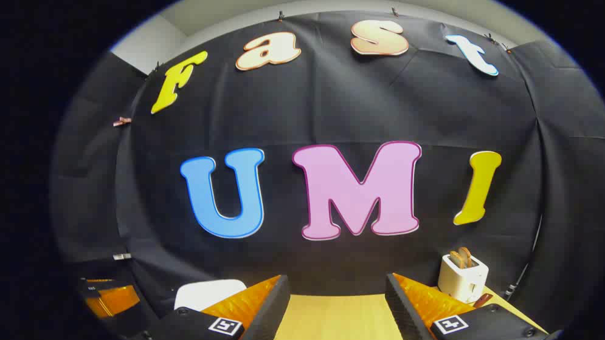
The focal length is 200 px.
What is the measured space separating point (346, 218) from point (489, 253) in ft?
2.066

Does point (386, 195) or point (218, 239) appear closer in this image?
point (386, 195)

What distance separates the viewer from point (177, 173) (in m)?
0.581

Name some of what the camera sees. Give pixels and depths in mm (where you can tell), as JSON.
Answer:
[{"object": "rice cooker", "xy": [206, 294]}, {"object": "chopstick holder", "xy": [463, 278], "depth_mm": 349}]

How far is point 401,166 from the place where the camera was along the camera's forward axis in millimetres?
485

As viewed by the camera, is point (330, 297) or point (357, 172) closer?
point (357, 172)

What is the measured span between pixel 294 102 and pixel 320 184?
27.3 cm

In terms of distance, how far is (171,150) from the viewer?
22.27 inches

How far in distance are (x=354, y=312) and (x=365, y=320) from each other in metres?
0.061

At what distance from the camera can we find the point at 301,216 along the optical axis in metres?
0.550

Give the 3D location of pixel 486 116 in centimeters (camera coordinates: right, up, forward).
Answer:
(60.0, 24.1, 42.1)

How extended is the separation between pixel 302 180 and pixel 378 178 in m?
0.207

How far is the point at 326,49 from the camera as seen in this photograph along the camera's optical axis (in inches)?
21.52

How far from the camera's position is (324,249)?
0.554 metres

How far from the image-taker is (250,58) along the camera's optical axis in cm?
56.5

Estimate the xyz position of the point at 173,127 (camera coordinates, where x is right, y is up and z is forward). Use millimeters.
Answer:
(-447, 179, 557)

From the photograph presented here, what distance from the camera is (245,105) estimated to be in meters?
0.564
